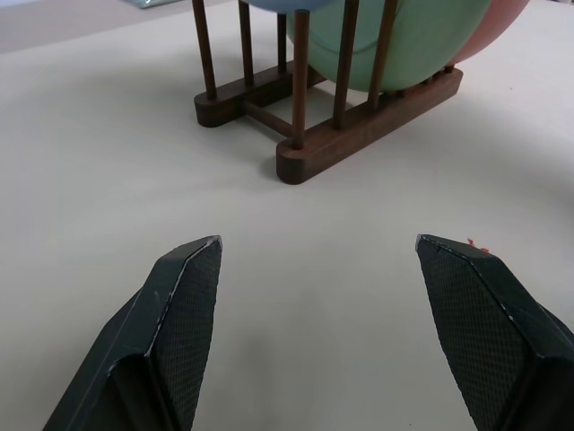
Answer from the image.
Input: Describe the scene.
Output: A dark wooden rack with upright pegs stands on a pale surface, holding blue, green and pink dishes. Two black gripper fingers reach in from the bottom of the view, with nothing held between them.
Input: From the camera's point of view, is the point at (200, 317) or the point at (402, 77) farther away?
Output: The point at (402, 77).
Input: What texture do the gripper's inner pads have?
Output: A fine, mesh-like texture
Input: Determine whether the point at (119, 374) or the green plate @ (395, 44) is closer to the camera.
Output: The point at (119, 374).
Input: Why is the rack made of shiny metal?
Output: It isn't; it looks like dark wood.
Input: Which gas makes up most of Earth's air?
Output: Nitrogen
